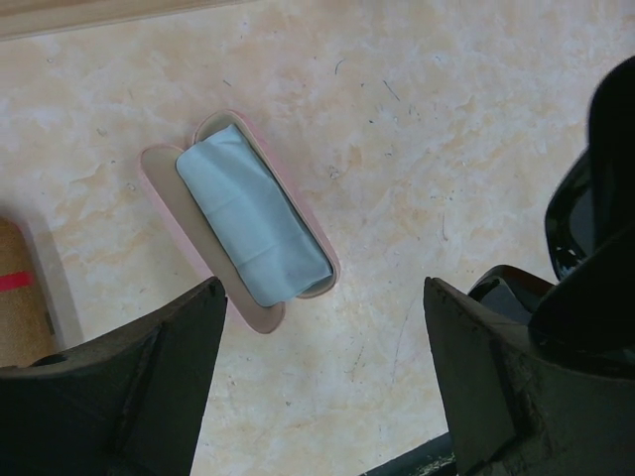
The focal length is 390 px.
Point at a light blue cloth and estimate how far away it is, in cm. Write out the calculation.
Location: (279, 260)
Edge pixels: (207, 139), (299, 293)
Apparent span = √((299 − 207)² + (293 − 139)²) = 179 px
Physical span ≈ 13.8 cm
Depth = focal length × physical span ÷ apparent span = 390 × 13.8 ÷ 179 = 30.1 cm
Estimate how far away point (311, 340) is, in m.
0.335
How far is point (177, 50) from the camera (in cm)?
31.3
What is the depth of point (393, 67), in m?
0.370
